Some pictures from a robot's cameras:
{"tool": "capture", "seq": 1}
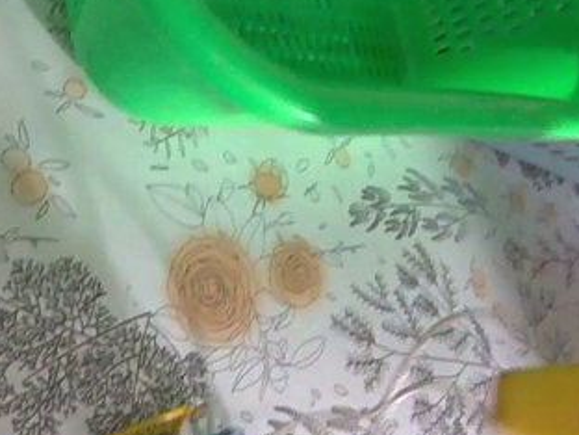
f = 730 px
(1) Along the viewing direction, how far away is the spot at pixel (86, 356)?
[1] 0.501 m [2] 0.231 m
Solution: 2
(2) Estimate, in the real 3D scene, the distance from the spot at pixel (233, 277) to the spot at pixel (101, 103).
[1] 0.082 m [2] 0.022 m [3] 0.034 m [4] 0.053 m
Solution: 1
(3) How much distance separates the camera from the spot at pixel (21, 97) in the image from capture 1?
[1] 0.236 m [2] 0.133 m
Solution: 1
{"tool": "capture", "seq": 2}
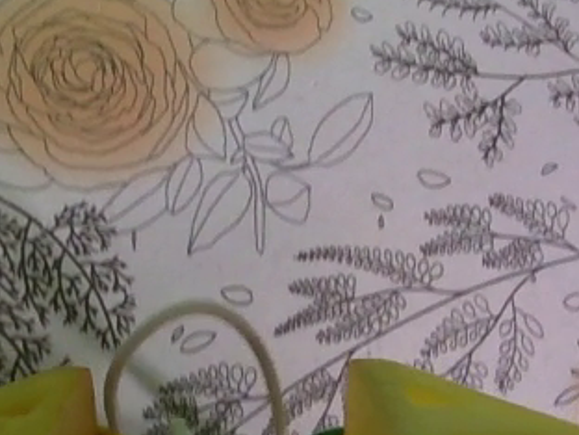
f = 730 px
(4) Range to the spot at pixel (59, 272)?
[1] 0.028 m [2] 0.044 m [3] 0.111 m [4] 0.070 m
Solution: 3
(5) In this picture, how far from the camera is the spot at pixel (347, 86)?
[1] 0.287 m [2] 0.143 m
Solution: 2
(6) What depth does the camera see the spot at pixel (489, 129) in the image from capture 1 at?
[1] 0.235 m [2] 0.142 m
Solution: 1
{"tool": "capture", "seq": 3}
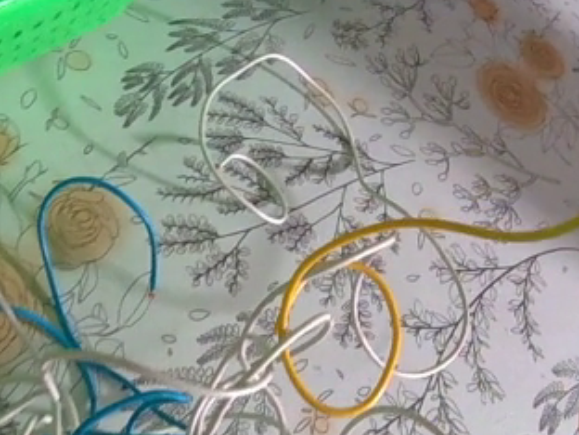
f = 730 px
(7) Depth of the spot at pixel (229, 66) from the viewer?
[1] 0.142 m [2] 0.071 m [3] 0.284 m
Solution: 3
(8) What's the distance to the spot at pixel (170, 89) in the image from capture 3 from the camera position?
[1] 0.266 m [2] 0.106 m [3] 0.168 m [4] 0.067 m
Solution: 1
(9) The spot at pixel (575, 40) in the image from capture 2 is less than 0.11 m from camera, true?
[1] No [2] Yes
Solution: 1
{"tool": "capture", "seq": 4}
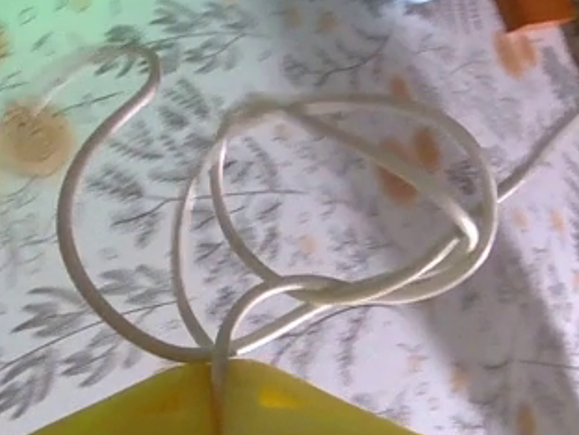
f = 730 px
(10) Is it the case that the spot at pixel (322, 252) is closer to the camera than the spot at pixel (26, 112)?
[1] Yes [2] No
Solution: 2
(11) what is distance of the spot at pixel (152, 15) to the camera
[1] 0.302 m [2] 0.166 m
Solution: 1
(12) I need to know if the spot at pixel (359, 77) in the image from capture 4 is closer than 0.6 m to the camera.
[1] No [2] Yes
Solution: 2
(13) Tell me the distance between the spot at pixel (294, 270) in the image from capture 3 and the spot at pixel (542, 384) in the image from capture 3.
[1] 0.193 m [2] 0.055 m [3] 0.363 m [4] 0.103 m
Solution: 4
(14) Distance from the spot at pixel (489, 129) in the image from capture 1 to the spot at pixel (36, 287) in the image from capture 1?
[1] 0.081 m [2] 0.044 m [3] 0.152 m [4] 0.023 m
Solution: 3
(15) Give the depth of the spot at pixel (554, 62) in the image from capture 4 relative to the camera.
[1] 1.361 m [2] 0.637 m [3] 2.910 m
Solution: 2
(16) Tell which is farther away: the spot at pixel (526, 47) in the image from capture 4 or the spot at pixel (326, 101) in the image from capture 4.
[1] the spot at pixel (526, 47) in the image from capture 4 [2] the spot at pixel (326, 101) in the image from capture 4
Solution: 1
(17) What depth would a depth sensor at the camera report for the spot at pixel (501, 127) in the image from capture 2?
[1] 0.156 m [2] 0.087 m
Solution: 1
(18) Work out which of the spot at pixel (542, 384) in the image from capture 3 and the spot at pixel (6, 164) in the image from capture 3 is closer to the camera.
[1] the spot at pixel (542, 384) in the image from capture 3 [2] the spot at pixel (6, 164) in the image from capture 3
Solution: 2
